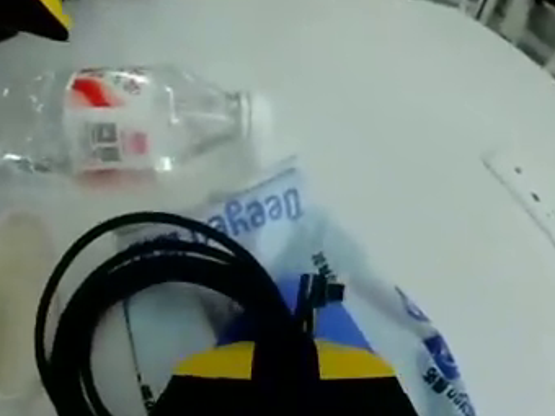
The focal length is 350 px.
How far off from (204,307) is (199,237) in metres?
0.032

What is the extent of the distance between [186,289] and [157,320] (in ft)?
0.066

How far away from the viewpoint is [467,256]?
0.656ft

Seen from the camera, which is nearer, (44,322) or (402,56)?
(44,322)

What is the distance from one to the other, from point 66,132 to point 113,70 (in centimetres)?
4.4

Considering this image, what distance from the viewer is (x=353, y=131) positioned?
0.260 metres

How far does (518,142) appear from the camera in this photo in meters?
0.315

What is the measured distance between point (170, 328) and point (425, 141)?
242 millimetres

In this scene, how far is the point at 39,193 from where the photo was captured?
0.172 m

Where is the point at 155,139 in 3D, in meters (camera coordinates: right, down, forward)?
(-0.064, -0.035, 0.171)

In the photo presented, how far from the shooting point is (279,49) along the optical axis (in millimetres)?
328

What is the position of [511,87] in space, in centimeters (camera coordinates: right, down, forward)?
(36.8, -18.3, 42.7)

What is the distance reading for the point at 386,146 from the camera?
0.256m

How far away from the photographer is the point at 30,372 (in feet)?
0.369

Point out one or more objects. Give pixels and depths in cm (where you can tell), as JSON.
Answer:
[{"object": "blue packet", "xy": [389, 345], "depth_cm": 14.5}, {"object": "black cable", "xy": [119, 296]}]

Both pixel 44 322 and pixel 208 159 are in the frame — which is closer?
pixel 44 322

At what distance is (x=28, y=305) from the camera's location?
0.431ft

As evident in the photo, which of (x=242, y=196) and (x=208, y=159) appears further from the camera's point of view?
(x=208, y=159)
